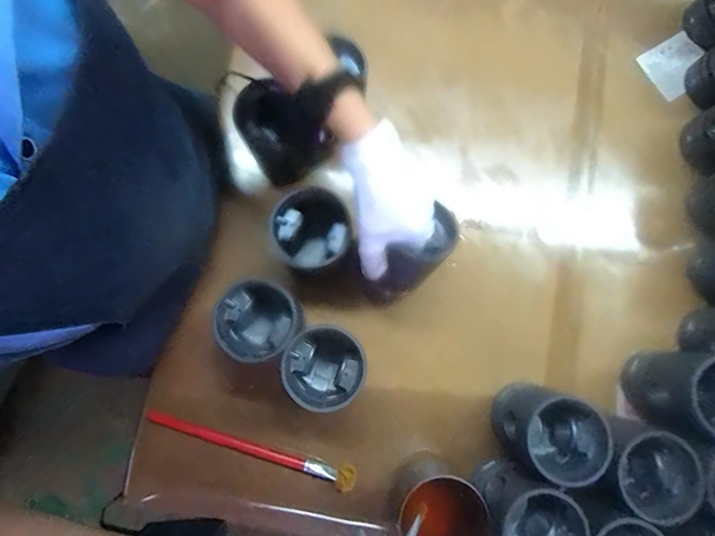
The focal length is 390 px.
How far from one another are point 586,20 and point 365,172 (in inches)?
21.99

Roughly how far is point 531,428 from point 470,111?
45.3 centimetres

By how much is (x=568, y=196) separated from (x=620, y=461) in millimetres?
354

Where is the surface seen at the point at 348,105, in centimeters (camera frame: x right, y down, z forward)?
(-0.8, -14.7, 35.2)

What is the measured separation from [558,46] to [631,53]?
0.12 m

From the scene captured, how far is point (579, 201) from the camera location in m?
0.58

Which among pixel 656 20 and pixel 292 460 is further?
pixel 656 20

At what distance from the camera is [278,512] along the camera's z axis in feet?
1.63

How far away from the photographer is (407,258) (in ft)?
1.38

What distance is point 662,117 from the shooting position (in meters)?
0.60

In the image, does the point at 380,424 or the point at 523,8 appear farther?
the point at 523,8

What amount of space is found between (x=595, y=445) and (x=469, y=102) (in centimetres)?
49.4

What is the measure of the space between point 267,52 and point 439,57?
0.36 metres

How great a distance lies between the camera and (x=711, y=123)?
1.828ft

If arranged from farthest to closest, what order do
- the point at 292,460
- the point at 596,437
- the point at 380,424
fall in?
the point at 380,424 > the point at 292,460 > the point at 596,437

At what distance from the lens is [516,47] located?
0.62 metres

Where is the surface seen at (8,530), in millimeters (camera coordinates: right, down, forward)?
(-266, 200, 300)

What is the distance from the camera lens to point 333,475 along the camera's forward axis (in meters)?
0.49

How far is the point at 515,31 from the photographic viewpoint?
0.62 meters

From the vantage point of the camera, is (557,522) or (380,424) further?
(380,424)

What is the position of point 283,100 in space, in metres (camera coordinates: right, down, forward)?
(-0.088, -0.199, 0.463)

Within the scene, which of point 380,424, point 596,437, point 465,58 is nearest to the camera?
point 596,437

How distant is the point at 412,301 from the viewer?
1.807 feet
